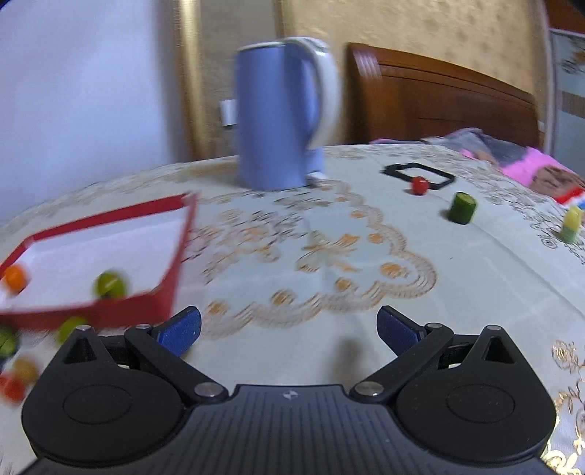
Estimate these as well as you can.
Q: Looking at this photo, would you say the green cylinder at [463, 208] is nearer to the camera than the point at [327, 371]? Yes or no?
A: No
Q: Find the depth of the red fruit at [419, 185]. Roughly is fine.
A: Approximately 348 mm
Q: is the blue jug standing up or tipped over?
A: The blue jug is standing upright.
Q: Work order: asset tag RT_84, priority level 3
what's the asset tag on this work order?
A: RT_84
Q: i need the depth for the point at [107, 78]
Roughly is fine.
A: Approximately 675 mm
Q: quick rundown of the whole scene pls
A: A black gripper reaches over a pale, floral-patterned cloth on what looks like a bed with a wooden headboard. A blue jug stands toward the back, with a white and red tray-like box and several small colorful items on the left. A few more small items and a black object are on the right, with a pile of fabric behind them.
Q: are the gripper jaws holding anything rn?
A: No, nothing between them.
